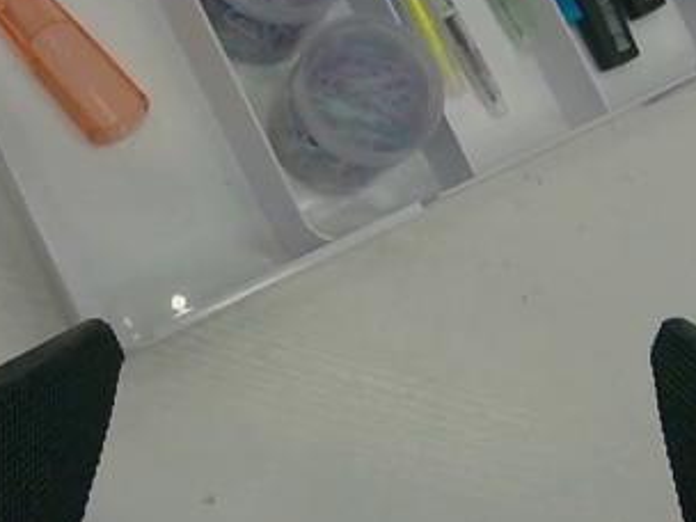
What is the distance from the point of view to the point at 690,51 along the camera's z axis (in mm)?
466

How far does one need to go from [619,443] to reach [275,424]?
164mm

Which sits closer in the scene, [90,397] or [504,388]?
[90,397]

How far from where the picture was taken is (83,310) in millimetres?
334

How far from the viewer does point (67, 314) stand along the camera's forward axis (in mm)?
344

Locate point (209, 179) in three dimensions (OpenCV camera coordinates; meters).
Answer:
(-0.056, -0.034, 0.373)

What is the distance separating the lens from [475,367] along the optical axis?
15.65 inches

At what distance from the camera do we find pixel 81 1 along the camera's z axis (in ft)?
1.214

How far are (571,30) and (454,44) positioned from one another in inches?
2.72

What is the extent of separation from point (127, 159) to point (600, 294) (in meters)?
0.227

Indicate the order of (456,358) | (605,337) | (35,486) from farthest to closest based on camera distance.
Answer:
(605,337) → (456,358) → (35,486)

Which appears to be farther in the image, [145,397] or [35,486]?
[145,397]

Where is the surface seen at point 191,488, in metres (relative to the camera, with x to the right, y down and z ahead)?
(-0.059, 0.087, 0.352)

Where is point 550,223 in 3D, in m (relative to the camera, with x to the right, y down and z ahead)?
(0.098, -0.018, 0.424)

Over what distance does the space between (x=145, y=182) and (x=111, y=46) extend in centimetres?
5.8

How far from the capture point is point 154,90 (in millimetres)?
372

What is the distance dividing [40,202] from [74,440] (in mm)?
233

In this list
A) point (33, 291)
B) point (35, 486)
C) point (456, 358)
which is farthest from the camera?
point (456, 358)

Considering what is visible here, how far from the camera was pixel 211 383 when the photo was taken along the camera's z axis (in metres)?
0.361

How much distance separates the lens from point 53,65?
0.350 m

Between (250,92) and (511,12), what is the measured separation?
0.455 ft

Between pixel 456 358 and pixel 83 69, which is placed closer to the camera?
pixel 83 69

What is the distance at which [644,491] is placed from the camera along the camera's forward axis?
1.354ft
